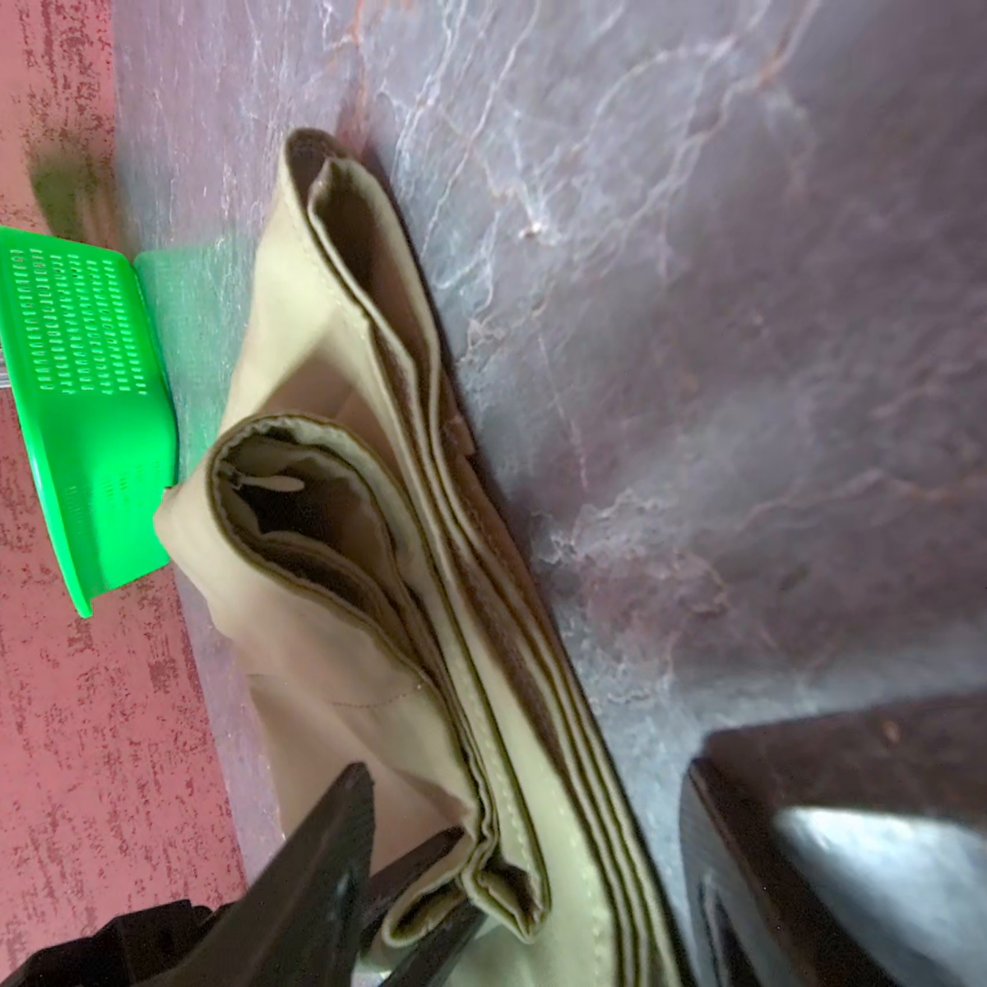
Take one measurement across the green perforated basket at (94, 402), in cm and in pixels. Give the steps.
Actual size: about 33.2 cm
Edge pixels: (51, 237), (137, 579)
Size in pixels = sqrt((137 - 51)^2 + (579 - 237)^2) = 353 px
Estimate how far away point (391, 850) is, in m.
0.152
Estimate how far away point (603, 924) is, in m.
0.111
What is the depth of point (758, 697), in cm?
8.4
